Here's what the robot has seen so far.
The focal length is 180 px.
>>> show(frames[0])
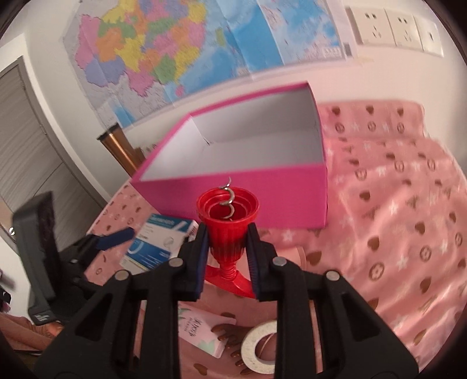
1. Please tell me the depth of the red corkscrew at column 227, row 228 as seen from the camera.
10.0 centimetres
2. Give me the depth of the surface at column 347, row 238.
16.5 centimetres
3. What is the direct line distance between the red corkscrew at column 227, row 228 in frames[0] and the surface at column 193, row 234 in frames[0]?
18.5 centimetres
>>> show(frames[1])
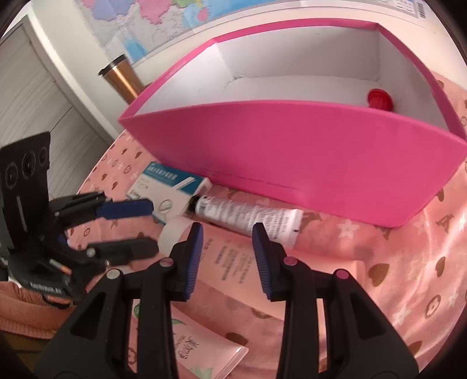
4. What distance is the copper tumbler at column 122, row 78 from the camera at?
34.8 centimetres
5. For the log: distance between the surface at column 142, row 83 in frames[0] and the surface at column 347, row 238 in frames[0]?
60.9 centimetres
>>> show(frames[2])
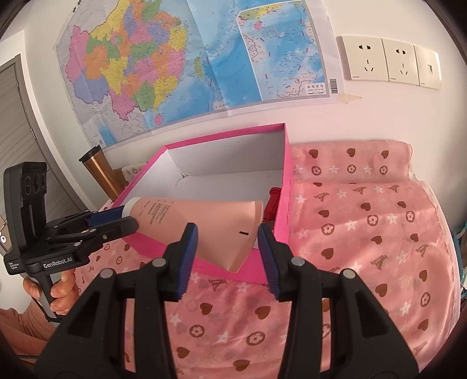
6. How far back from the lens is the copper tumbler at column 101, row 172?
47.3 centimetres
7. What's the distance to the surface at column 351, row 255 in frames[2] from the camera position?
18.1 centimetres
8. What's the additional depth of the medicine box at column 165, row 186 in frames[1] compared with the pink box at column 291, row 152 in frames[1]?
11.2 centimetres
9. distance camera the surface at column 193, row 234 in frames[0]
26.9 centimetres
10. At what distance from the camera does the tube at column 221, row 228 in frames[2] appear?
12.7 centimetres
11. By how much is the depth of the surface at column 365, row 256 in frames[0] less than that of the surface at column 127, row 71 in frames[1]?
20.5 centimetres
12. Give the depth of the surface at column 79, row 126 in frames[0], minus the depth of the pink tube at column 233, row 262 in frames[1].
65.3 centimetres
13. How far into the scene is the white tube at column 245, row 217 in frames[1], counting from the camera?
14.7 centimetres
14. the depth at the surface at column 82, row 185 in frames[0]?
112.7 centimetres
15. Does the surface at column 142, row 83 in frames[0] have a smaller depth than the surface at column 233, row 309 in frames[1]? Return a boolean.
false
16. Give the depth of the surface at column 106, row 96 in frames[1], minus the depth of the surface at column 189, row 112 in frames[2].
43.8 centimetres
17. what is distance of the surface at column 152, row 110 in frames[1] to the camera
21.3 centimetres
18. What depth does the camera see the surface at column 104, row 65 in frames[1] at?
54.2 centimetres
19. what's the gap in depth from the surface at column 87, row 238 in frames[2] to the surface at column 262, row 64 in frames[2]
14.8 centimetres
